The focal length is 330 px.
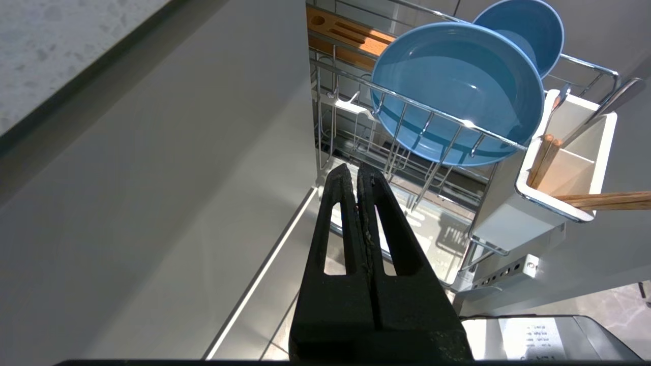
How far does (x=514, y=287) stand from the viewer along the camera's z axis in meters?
0.49

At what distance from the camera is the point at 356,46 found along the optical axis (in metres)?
0.47

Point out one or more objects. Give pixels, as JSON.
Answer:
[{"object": "wide light-blue plastic plate", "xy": [457, 92]}]
